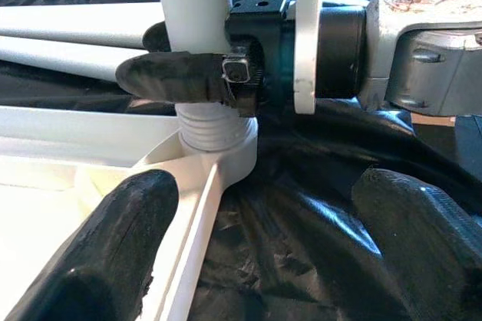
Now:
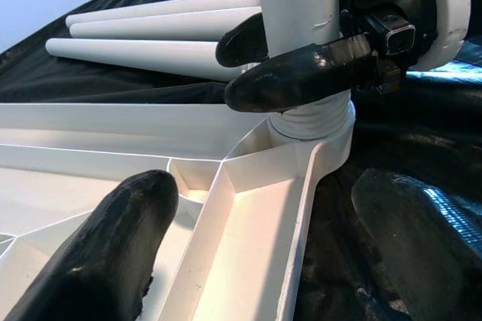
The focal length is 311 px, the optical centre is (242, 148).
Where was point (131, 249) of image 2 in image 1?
on the gripper
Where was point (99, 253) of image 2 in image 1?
on the gripper
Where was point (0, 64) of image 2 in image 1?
out of view
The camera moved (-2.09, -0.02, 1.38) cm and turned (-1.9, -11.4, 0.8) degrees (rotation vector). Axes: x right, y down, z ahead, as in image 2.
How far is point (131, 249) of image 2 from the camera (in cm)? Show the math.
In image 1: it moves with the camera, so can't triangulate
Depth ~ 6.9 cm
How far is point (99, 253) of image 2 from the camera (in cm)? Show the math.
In image 1: it moves with the camera, so can't triangulate
Depth ~ 6.1 cm
